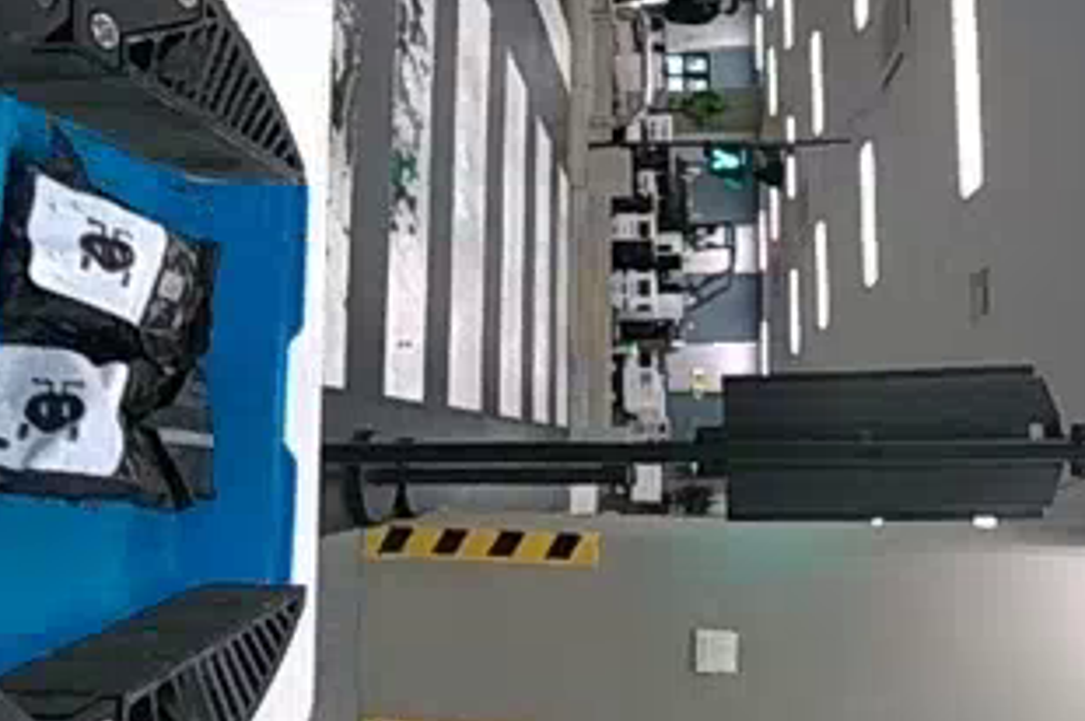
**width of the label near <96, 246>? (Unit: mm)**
roughly 63 millimetres

